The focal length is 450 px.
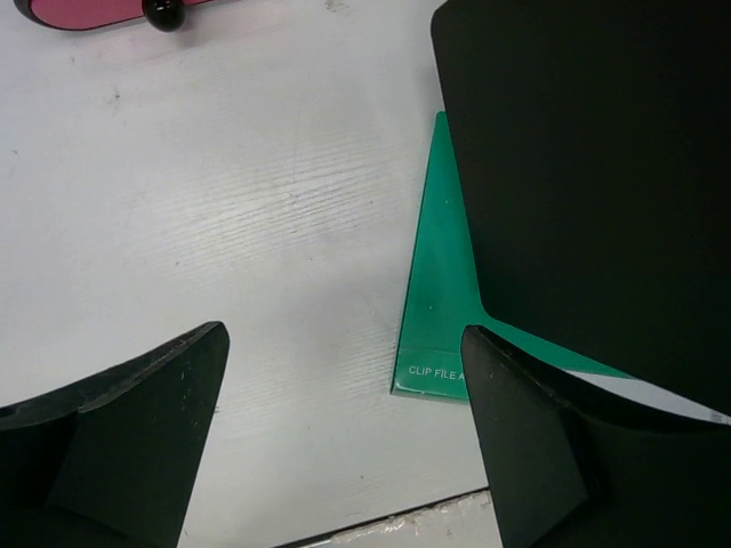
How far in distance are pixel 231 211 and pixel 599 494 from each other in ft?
1.151

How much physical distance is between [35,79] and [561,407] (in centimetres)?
44.8

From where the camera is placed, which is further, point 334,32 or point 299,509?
point 299,509

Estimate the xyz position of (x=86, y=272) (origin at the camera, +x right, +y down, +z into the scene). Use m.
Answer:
(-0.231, -0.007, 0.372)

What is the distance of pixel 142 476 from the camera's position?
94mm

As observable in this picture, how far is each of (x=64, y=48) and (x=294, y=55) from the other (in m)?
0.184

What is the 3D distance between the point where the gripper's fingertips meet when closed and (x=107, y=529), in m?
0.084

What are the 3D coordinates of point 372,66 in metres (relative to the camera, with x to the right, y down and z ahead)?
(0.010, -0.177, 0.367)

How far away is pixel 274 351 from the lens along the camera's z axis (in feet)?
1.263

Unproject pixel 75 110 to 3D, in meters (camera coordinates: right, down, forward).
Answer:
(-0.233, -0.140, 0.361)

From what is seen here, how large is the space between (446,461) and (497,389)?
0.320m

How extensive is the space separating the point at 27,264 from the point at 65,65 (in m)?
0.166

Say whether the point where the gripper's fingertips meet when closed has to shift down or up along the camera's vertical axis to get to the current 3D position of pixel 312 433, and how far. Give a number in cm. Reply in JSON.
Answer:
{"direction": "down", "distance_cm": 11.7}

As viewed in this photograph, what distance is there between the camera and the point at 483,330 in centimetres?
13.5

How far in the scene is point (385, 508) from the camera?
402mm

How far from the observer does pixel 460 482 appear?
1.320 ft

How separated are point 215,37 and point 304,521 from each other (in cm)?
42.2

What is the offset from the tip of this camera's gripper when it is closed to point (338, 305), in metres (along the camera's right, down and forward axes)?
(-0.014, 0.004, 0.234)

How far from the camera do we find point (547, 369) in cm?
10.2

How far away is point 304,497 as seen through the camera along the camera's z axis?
15.66 inches

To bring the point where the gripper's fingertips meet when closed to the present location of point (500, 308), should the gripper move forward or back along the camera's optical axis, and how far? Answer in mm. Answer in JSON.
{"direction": "forward", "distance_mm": 199}

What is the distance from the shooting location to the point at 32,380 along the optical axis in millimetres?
378

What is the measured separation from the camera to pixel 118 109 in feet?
1.187

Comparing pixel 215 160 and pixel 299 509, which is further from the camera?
pixel 299 509
